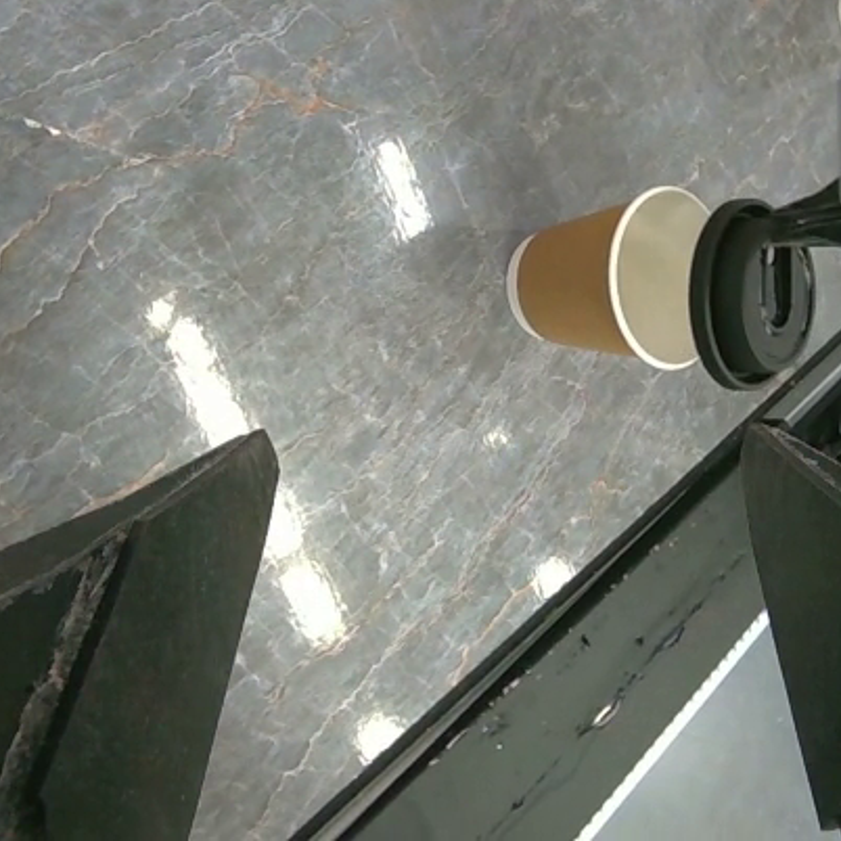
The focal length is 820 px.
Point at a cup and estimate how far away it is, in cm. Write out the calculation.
Position in the image: (597, 281)
Opposite edges: (598, 351), (611, 207)
Size in pixels = sqrt((611 - 598)^2 + (351 - 207)^2) = 145 px
Actual size ≈ 7.0 cm
Distance = focal length * actual size / size in pixels = 820 * 7.0 / 145 = 39.6 cm
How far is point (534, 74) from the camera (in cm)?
46.2
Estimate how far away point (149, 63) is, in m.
0.326
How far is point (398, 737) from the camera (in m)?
0.407
